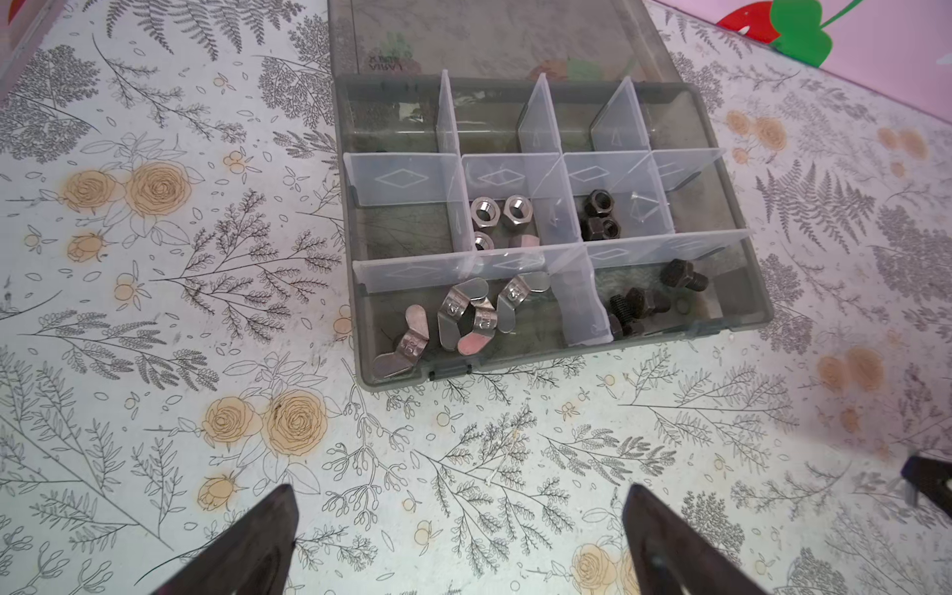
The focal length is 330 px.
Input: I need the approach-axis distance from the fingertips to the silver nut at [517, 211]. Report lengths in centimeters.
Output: 21.6 cm
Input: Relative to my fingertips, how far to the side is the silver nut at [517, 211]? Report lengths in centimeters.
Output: right: 4.3 cm
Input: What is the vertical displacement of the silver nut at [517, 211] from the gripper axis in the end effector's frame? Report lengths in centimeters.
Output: up: 3.0 cm
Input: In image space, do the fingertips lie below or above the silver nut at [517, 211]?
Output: below
